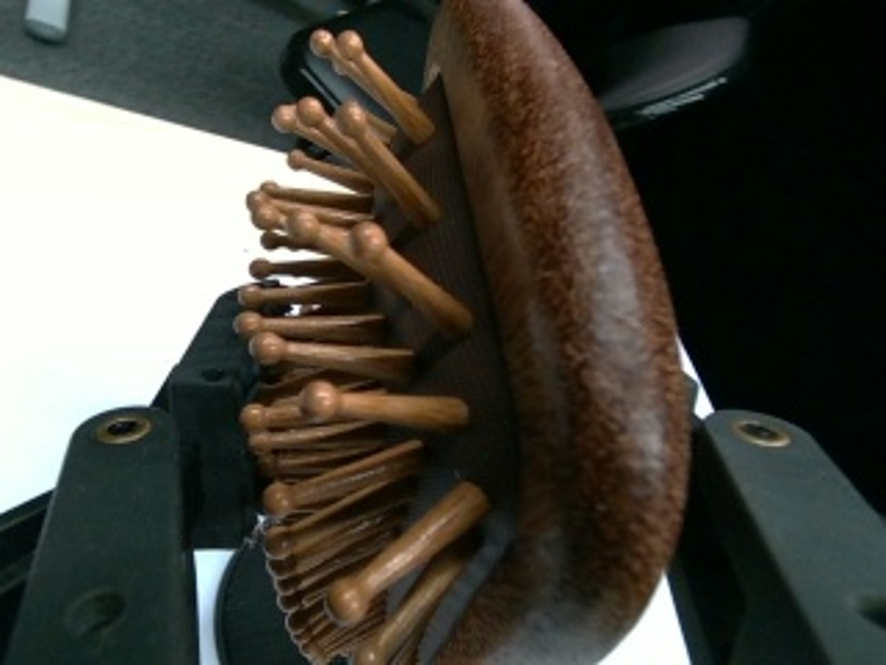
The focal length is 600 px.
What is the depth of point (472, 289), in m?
0.073
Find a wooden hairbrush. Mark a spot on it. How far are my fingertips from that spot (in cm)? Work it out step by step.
Where the fingertips would meet: pixel (419, 343), depth ≈ 11.2 cm
Wooden hairbrush: pixel (466, 417), depth ≈ 7.1 cm
Forward = object depth − fingertip depth = 7.1 − 11.2 = -4.1 cm
Right of the fingertips ≈ 0.2 cm
Down from the fingertips ≈ 0.8 cm
Total distance = √(forward² + right² + down²) = √((-4.1)² + 0.2² + 0.8²) = 4.2 cm
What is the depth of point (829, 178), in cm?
104.4
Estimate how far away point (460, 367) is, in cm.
7.3
